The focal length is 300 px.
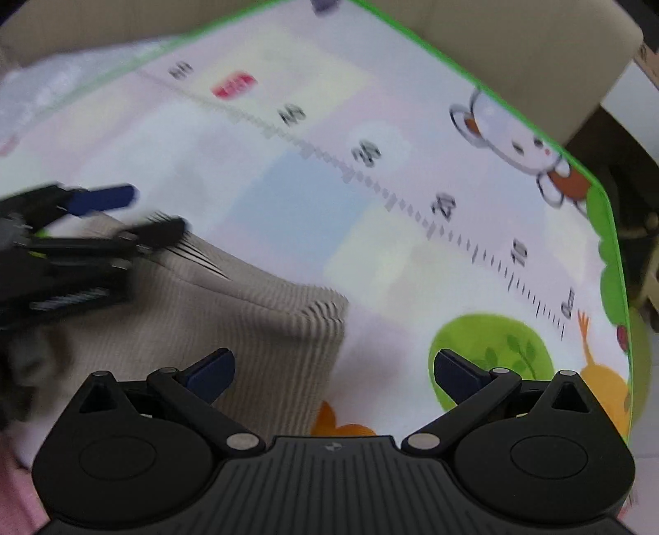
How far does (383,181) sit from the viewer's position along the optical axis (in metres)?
0.302

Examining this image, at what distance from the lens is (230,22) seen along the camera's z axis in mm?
329

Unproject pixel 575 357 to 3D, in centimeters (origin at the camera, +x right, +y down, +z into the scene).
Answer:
(28.3, 9.5, 26.6)

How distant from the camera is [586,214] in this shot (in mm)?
350

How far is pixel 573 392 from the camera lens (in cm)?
6.4

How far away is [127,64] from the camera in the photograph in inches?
13.18

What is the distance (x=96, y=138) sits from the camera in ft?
0.881

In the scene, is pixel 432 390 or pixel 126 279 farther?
pixel 432 390

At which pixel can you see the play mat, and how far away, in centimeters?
(330,194), 28.6 centimeters

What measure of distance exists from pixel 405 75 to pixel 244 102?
23.1cm

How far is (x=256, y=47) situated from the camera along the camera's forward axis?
0.343 m

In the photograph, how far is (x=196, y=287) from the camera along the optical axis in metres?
0.139

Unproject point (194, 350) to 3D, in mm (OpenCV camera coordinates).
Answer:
(-65, 35, 132)

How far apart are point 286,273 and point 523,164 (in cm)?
36.6

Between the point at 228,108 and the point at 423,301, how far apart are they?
30.6 cm

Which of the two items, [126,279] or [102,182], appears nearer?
[126,279]

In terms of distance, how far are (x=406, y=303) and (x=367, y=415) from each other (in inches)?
3.98

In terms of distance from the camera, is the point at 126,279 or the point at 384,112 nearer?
the point at 126,279
